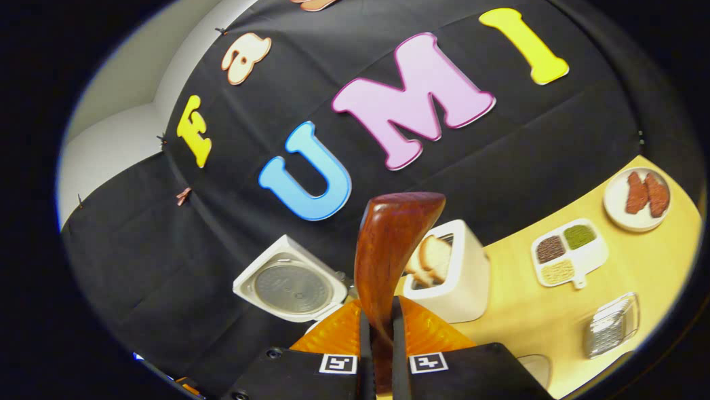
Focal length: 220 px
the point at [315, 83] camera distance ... 55.3cm
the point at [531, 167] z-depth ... 43.8cm
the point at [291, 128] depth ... 65.1cm
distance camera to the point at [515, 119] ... 40.2cm
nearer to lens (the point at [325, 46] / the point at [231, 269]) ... the point at [325, 46]
